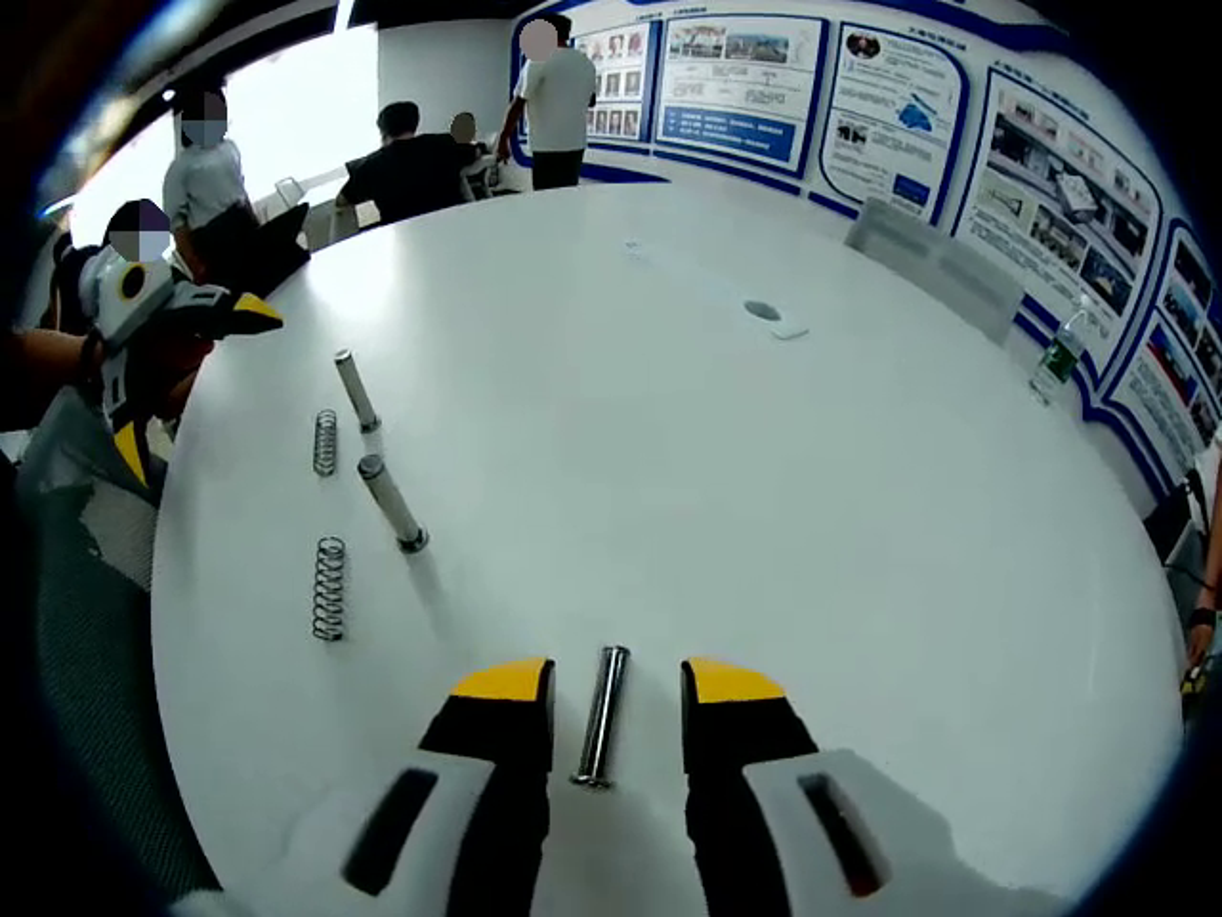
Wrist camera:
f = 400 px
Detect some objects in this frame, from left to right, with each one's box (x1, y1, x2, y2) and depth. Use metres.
1. metal spring: [313, 537, 346, 642]; 0.169 m
2. metal spring: [313, 409, 338, 476]; 0.213 m
3. metal pin: [334, 350, 380, 434]; 0.187 m
4. metal pin: [357, 455, 430, 554]; 0.172 m
5. gray chair: [460, 155, 496, 203]; 1.690 m
6. metal pin: [571, 646, 630, 791]; 0.114 m

